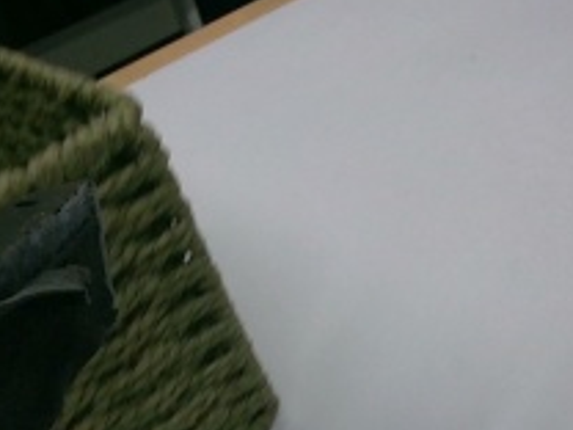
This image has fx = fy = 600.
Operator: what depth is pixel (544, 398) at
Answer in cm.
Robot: Approx. 18.7 cm.
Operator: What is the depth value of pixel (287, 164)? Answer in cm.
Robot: Approx. 34.1 cm.
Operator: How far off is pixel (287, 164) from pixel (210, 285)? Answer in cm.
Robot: Approx. 18.0 cm.
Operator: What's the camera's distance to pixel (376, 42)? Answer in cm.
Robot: Approx. 45.2 cm.
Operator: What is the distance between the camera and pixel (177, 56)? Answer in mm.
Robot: Approx. 574 mm.
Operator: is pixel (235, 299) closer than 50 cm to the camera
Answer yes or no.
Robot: Yes.
